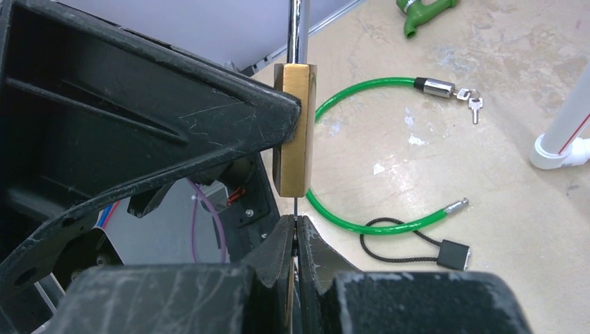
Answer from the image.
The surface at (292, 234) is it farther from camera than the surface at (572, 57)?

nope

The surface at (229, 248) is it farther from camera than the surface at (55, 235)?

yep

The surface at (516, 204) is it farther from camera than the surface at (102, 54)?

yep

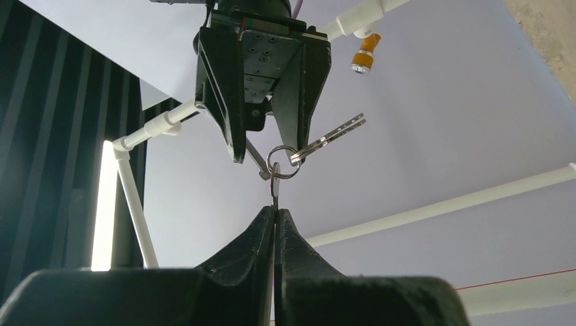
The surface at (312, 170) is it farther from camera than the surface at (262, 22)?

yep

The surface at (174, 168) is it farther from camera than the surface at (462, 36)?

yep

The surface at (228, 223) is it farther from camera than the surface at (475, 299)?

yep

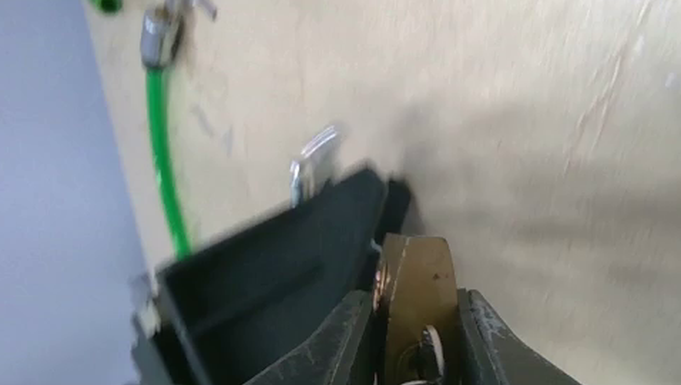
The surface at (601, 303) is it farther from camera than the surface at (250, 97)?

nope

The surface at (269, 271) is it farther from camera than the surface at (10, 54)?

nope

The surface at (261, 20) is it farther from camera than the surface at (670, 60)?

yep

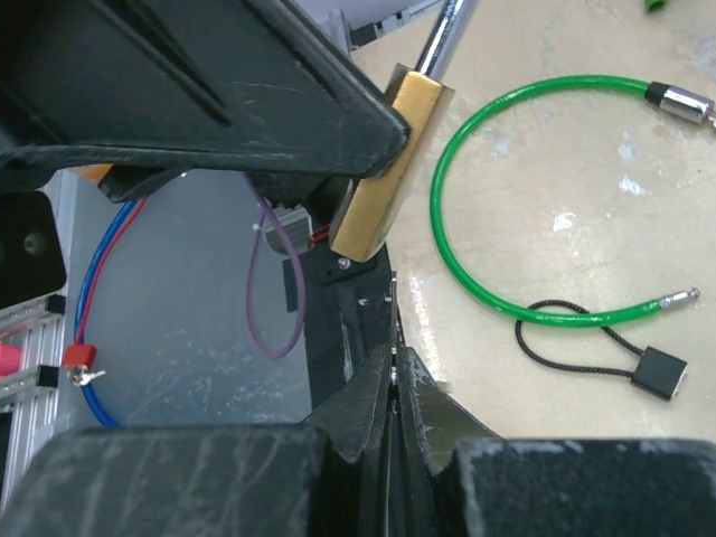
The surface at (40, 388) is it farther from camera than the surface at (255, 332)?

yep

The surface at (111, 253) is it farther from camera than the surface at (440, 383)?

yep

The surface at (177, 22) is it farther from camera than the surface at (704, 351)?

nope

